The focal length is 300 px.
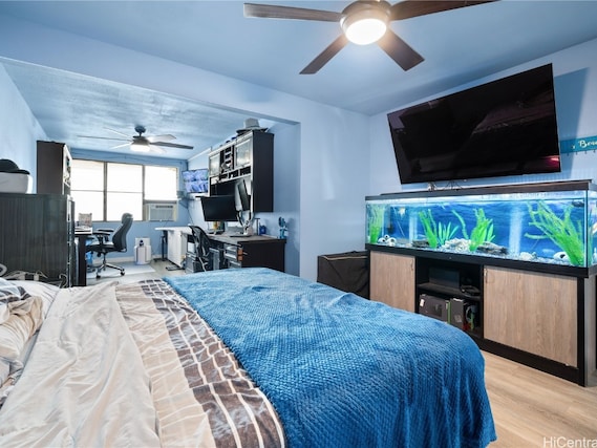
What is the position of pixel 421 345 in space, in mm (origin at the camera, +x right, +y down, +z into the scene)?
(440, 437, 1085)

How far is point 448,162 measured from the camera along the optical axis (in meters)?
3.12

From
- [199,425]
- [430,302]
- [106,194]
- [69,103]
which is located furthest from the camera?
[106,194]

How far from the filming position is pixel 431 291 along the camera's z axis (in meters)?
3.06

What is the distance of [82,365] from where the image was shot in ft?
2.95

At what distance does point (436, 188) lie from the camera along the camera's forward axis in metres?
3.41

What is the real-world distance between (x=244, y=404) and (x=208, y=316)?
2.12 ft

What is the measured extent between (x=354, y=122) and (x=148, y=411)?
3.99 meters

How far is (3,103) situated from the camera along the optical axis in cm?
278

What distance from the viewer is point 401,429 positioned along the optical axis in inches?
35.4

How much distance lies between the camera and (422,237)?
3.14 m

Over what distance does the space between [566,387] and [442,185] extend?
6.69 ft

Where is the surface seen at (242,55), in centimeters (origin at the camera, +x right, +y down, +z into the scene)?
(-49, -149, 264)

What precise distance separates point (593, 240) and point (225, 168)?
4367mm

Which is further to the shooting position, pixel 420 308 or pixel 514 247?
pixel 420 308

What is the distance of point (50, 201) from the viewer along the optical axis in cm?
227

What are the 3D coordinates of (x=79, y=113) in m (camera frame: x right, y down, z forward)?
(-3.03, -1.52, 4.11)

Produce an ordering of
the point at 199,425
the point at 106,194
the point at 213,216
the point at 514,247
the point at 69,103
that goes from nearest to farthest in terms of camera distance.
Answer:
the point at 199,425, the point at 514,247, the point at 69,103, the point at 213,216, the point at 106,194

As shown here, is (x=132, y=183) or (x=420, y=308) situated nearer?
(x=420, y=308)

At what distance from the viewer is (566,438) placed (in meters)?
1.59

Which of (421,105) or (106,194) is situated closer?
(421,105)

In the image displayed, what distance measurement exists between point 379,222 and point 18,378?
3.26m

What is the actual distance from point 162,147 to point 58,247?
3.90 metres
